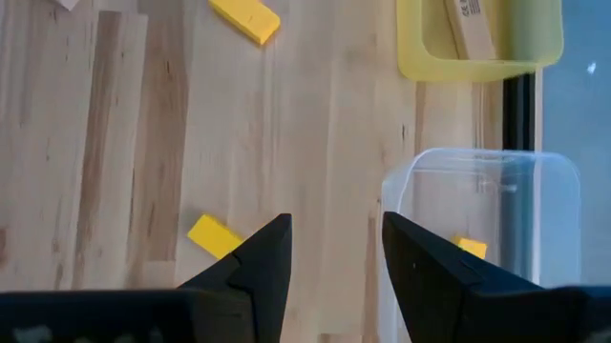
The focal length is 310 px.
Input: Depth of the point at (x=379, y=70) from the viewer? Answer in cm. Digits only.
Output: 31.6
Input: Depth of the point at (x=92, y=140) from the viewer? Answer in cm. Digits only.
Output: 28.1
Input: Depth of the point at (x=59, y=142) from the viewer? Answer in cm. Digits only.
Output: 27.8
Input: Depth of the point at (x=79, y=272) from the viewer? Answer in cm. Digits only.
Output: 27.4
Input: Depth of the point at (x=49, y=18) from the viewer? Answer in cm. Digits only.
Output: 28.3
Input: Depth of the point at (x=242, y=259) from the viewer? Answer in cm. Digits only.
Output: 7.1
